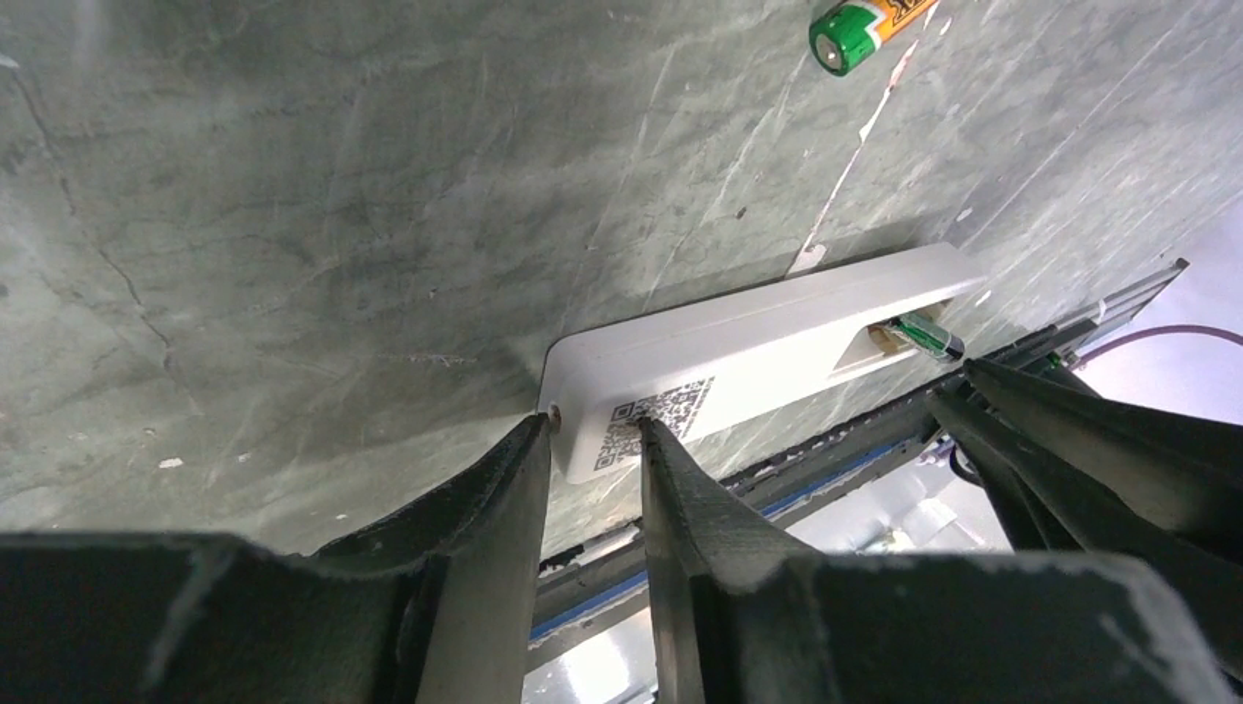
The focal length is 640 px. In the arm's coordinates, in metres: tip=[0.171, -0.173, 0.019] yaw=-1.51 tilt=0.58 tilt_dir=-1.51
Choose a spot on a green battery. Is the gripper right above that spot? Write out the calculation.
Green battery: at (943, 345)
Where the gripper would land: (594, 430)
Error right in the picture ≈ 0.114 m
Error up in the picture ≈ -0.022 m, ignoring height (the point only appears above the landing spot because of the viewpoint)
Picture right, in the arm's axes = (cos(yaw), sin(yaw)) = (cos(-1.51), sin(-1.51)) = (0.061, -0.998)
Picture up, in the arm's axes = (-sin(yaw), cos(yaw)) = (0.998, 0.061)
Move = error right × picture right + error up × picture up = 0.114 × (0.061, -0.998) + (-0.022) × (0.998, 0.061) = (-0.015, -0.115) m
Goal = tip + move = (0.171, -0.173) + (-0.015, -0.115) = (0.156, -0.288) m
Distance to move = √((-0.015)² + (-0.115)²) = 0.116 m
Lined up (within 0.02 m)? 0.116 ≥ 0.02, so no
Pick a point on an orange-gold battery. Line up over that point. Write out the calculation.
Orange-gold battery: at (839, 40)
Where the gripper would land: (594, 430)
Error right in the picture ≈ 0.055 m
Error up in the picture ≈ 0.077 m
Picture right, in the arm's axes = (cos(yaw), sin(yaw)) = (cos(-1.51), sin(-1.51)) = (0.061, -0.998)
Picture up, in the arm's axes = (-sin(yaw), cos(yaw)) = (0.998, 0.061)
Move = error right × picture right + error up × picture up = 0.055 × (0.061, -0.998) + 0.077 × (0.998, 0.061) = (0.080, -0.050) m
Goal = tip + move = (0.171, -0.173) + (0.080, -0.050) = (0.251, -0.223) m
Distance to move = √(0.080² + (-0.050)²) = 0.094 m
Lined up already (within 0.02 m)? 0.094 ≥ 0.02, so no
